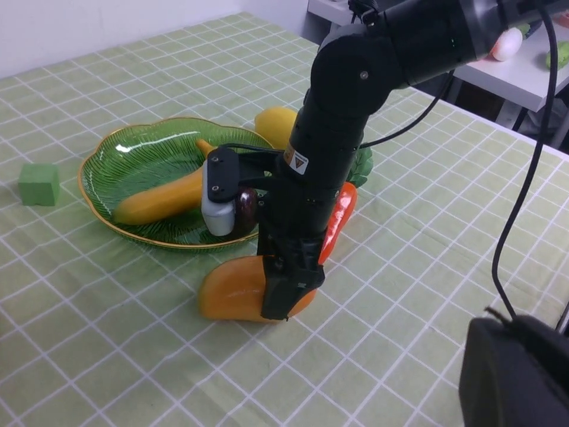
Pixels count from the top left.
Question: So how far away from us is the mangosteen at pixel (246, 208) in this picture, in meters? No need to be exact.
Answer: 0.45 m

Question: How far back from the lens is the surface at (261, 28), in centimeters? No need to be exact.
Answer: 105 cm

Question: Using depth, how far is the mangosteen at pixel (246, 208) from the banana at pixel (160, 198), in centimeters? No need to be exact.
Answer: 17 cm

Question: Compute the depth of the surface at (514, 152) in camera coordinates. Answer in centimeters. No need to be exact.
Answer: 82 cm

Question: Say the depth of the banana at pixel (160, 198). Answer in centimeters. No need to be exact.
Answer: 58 cm

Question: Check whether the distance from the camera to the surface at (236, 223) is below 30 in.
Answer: Yep

